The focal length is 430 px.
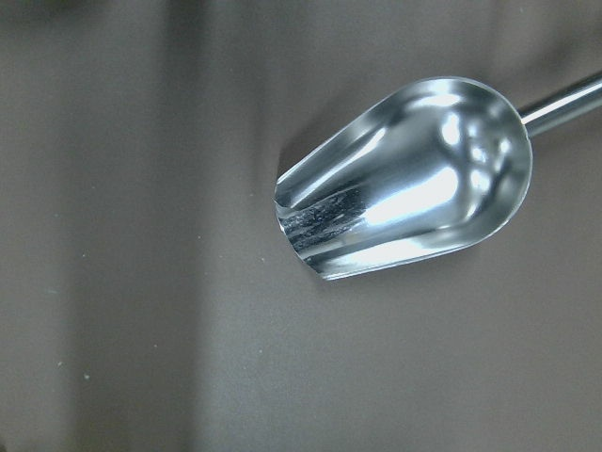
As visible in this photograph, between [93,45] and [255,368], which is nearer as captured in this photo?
[93,45]

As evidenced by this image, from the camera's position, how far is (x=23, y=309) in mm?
280

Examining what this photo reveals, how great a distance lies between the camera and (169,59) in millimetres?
261

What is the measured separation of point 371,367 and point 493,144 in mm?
162

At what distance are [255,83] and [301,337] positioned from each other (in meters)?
0.165

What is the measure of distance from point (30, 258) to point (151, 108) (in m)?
0.123

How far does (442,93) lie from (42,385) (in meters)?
0.311

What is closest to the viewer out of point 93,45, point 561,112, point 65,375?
point 561,112

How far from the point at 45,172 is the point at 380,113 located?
20.6 centimetres

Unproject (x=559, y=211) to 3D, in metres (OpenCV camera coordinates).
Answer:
(0.168, -0.009, 0.283)

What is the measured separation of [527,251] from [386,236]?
0.333 ft

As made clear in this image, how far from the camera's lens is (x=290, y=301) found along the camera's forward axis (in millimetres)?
286

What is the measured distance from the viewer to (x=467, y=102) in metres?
0.239

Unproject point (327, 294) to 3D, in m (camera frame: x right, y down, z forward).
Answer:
(0.017, 0.046, 0.286)

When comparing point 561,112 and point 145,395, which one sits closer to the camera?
point 561,112

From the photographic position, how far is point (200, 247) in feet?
0.912

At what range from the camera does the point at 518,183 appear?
0.238 meters

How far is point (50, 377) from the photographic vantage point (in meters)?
0.288

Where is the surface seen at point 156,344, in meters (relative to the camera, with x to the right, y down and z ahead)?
(-0.096, 0.079, 0.287)

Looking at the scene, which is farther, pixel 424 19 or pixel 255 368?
pixel 255 368

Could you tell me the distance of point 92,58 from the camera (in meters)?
0.259

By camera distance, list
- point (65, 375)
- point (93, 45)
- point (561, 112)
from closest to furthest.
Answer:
1. point (561, 112)
2. point (93, 45)
3. point (65, 375)

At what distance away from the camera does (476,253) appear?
285 millimetres
